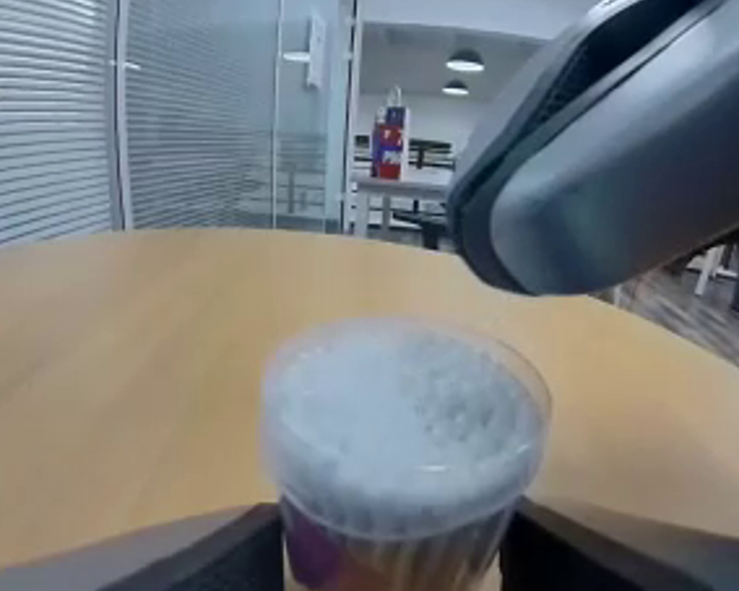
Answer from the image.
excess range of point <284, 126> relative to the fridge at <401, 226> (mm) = No fridge in this image
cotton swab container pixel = <404, 477>
